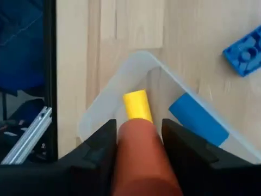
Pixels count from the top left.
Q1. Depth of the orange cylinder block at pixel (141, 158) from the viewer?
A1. 7.4 centimetres

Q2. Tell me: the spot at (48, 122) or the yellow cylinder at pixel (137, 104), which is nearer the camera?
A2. the yellow cylinder at pixel (137, 104)

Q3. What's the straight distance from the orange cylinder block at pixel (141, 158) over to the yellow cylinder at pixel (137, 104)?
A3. 13.6 centimetres

